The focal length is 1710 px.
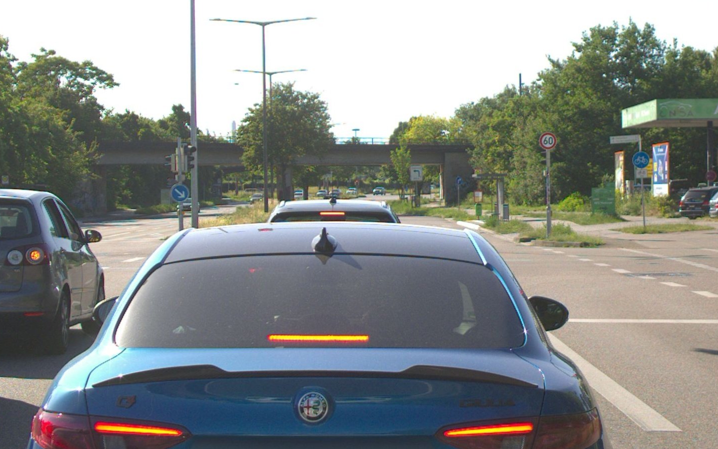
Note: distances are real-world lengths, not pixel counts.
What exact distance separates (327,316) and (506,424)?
722mm

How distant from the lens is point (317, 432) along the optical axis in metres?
4.54

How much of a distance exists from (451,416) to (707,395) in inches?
368

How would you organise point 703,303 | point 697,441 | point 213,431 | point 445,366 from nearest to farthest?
point 213,431 < point 445,366 < point 697,441 < point 703,303

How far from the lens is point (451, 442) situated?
4.58 meters

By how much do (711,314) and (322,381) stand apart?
18357 millimetres

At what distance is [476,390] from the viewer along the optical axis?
4586 millimetres

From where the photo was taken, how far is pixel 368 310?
195 inches

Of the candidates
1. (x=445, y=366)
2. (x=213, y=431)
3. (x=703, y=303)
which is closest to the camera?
(x=213, y=431)

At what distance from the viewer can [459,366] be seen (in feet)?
16.0

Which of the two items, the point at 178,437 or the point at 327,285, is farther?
the point at 327,285

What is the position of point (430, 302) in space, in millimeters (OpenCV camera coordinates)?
(207, 225, 4982)

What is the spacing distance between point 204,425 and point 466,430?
70 cm

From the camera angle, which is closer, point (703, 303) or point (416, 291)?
point (416, 291)

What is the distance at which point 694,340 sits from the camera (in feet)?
61.3

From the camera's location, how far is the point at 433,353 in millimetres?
4844

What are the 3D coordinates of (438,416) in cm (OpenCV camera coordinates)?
(21, 51, 461)

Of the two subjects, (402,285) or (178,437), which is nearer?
(178,437)

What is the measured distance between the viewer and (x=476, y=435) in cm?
460

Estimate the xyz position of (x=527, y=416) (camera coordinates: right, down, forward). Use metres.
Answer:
(0.46, 0.52, 4.66)

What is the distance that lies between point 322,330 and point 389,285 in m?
0.62

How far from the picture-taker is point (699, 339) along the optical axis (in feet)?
61.0

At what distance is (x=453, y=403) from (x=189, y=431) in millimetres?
710
